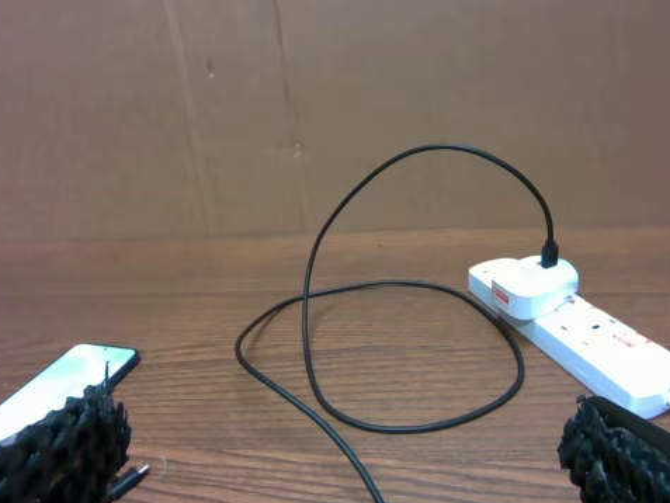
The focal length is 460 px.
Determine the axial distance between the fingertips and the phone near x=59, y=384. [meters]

0.232m

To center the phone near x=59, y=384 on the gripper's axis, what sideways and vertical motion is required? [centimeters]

Left: 25.7cm; down: 19.4cm

